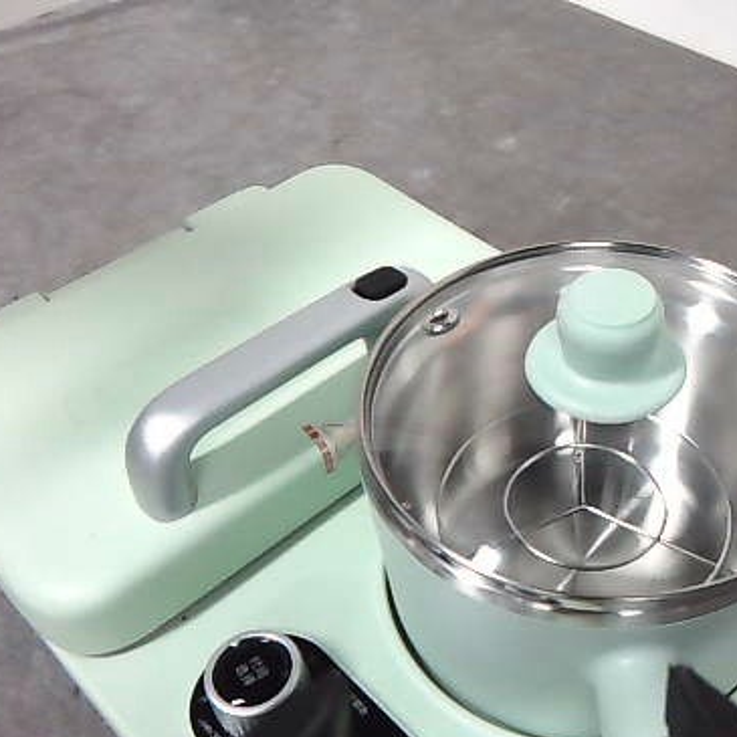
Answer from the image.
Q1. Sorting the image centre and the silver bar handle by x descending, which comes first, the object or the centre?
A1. the centre

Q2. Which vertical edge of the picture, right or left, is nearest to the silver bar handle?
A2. left

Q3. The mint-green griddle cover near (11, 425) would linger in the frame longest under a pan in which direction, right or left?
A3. left

